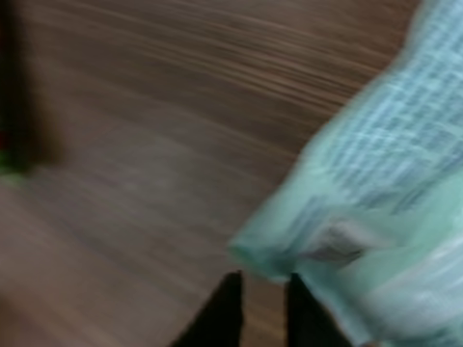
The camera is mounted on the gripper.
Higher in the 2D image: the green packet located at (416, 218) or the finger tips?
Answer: the green packet located at (416, 218)
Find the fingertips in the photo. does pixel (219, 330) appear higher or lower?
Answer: lower
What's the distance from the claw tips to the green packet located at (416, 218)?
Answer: 1.9in
